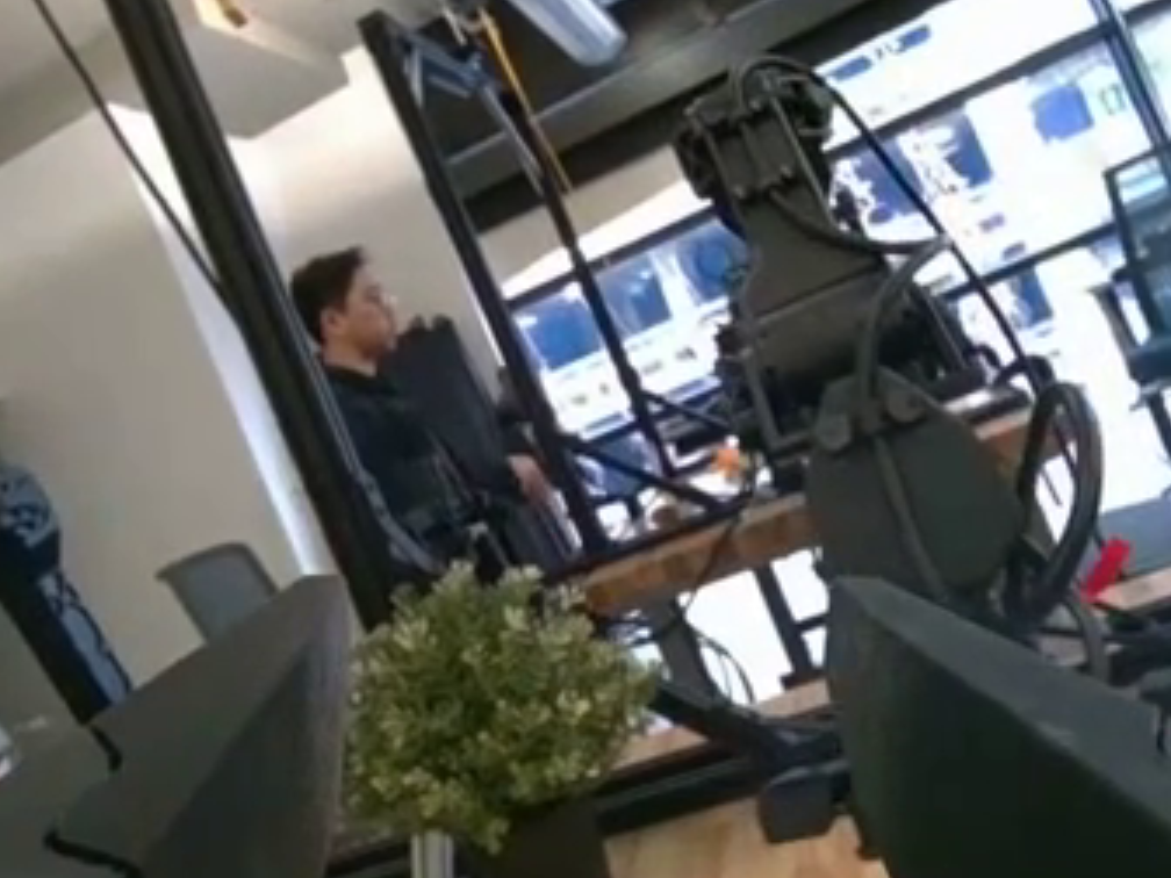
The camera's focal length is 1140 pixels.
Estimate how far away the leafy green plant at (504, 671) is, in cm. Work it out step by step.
Actual size ≈ 15.9 cm
Edge pixels: (463, 839), (530, 572)
Size in the image = √((530 − 463)² + (839 − 572)²) = 275 px
Depth = focal length × actual size / size in the image = 1140 × 15.9 / 275 = 65.9 cm
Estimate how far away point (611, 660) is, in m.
0.651
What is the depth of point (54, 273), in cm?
418.5
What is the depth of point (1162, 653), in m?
0.683
